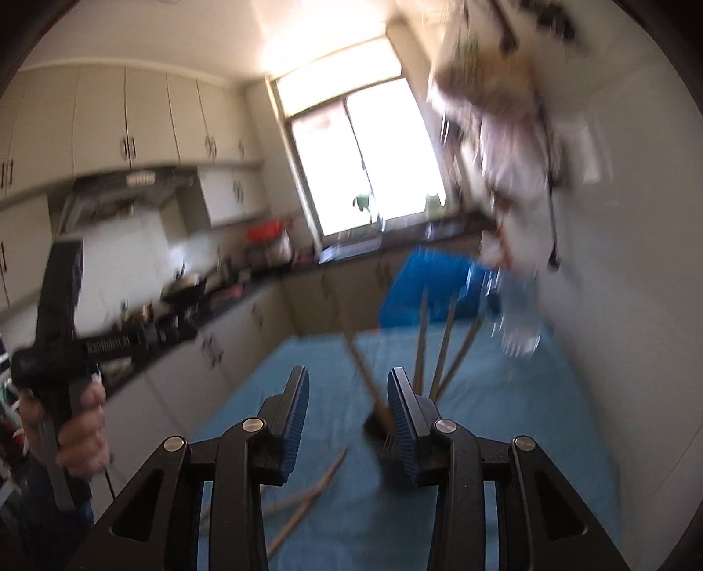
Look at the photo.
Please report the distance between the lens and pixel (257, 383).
0.61 m

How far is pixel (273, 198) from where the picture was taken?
2.18 m

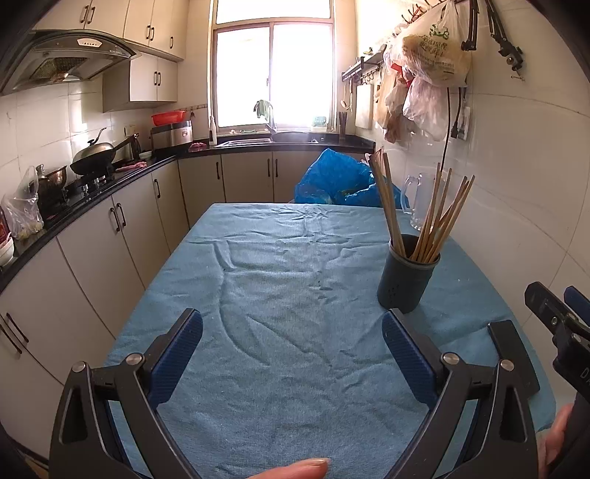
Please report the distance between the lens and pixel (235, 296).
0.35 m

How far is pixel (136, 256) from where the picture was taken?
1.05 m

